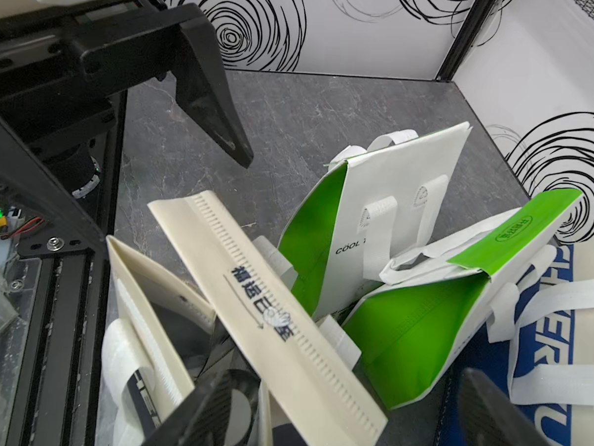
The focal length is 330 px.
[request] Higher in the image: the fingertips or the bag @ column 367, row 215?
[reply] The bag @ column 367, row 215
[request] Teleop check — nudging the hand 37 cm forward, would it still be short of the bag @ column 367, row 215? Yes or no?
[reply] No
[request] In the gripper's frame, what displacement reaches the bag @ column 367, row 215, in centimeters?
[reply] 1.4 right; 3.4 down; 15.6 forward
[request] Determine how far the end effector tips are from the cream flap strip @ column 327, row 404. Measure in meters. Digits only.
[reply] 0.032
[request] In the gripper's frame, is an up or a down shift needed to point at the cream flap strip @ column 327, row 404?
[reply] down
